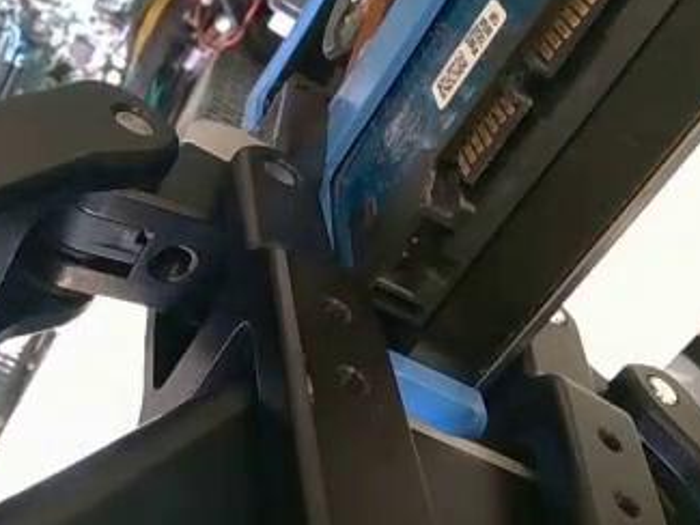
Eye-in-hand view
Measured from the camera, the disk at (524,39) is 9.7 cm away.
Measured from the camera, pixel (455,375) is 11.2 cm away.
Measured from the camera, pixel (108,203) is 9.6 cm away.
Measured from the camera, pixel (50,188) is 8.7 cm away.
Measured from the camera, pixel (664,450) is 11.0 cm away.
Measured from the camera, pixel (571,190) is 9.8 cm away.
